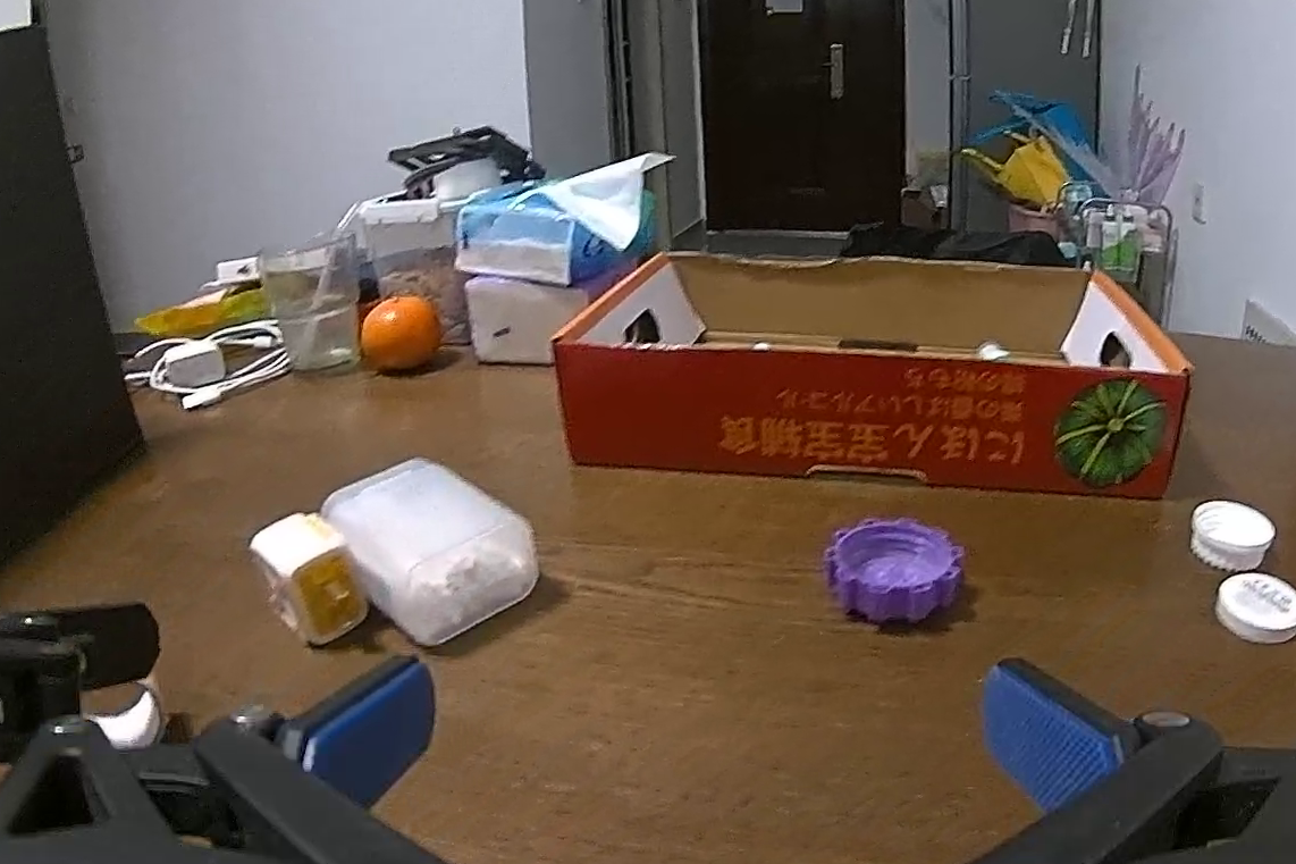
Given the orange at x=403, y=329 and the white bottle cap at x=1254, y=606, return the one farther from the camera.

My answer is the orange.

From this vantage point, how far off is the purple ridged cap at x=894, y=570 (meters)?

That's 0.331 meters.

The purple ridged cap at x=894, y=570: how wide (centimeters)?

roughly 5.3 centimeters

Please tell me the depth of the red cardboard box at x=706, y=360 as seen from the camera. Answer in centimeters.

Around 41.6 centimeters.

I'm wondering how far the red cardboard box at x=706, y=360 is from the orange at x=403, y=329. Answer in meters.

I'd say 0.304 meters.

